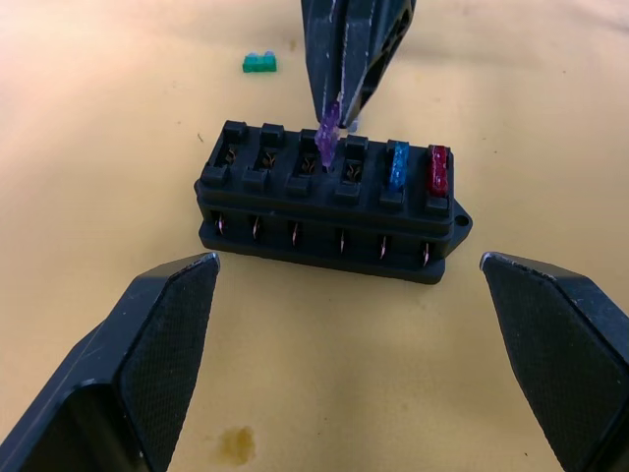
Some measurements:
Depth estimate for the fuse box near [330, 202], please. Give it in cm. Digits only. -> 13.1
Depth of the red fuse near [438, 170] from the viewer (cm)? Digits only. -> 13.0
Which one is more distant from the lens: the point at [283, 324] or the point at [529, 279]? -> point at [283, 324]
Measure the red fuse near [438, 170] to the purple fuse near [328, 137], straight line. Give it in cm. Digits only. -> 3.8
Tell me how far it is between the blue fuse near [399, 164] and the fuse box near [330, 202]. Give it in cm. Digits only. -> 2.6
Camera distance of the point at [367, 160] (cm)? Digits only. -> 14.1
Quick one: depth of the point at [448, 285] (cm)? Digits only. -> 14.3
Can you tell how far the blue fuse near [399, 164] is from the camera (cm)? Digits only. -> 13.2
